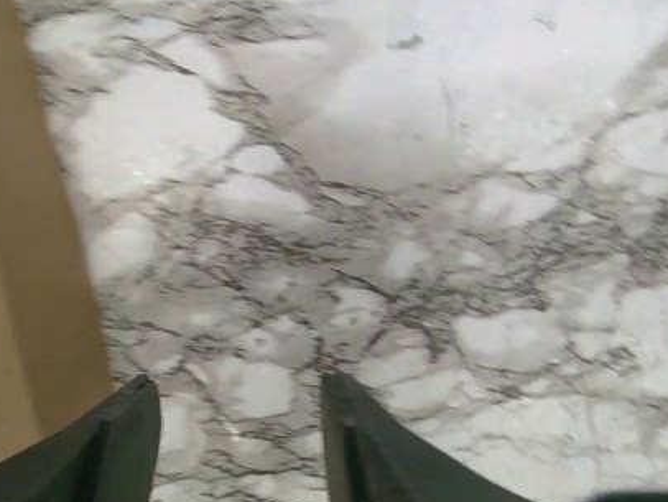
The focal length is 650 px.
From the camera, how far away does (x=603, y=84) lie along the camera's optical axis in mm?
231

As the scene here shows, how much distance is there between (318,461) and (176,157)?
12.1 centimetres

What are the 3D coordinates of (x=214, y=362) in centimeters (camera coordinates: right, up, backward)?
(-4.3, -4.0, -22.7)

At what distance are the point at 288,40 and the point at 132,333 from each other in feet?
0.37

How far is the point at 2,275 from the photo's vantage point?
165 millimetres

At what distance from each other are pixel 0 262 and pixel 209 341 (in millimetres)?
82

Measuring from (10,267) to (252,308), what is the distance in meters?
0.08

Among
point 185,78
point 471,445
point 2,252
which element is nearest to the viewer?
point 2,252

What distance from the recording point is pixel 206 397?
228 millimetres

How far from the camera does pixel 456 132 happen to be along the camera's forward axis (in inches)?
8.96

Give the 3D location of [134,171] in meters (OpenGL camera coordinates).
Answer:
(-0.068, 0.027, -0.218)

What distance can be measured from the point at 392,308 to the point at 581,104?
3.68 inches

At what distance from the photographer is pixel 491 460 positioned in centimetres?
24.1

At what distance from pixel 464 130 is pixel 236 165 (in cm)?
7.8

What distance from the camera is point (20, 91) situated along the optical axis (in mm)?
196

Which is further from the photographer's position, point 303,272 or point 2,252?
point 303,272

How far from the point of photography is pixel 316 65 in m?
0.22

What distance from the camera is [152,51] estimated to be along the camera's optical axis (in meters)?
0.21

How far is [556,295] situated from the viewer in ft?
0.78

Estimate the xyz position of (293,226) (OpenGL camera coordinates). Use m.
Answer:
(-0.014, 0.008, -0.225)

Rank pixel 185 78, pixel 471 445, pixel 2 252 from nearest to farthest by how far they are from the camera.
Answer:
pixel 2 252 < pixel 185 78 < pixel 471 445

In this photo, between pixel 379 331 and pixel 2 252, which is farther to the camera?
pixel 379 331
